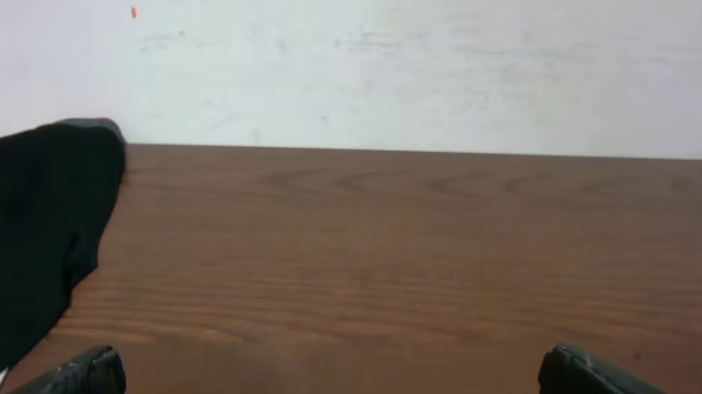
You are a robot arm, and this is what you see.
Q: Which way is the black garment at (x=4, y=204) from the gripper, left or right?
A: Should be left.
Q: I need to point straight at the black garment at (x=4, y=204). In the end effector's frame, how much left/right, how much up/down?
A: You'd move 30.7 cm to the left and 10.2 cm down.
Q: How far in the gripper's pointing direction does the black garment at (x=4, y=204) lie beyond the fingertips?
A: The black garment at (x=4, y=204) is 29.8 cm ahead.
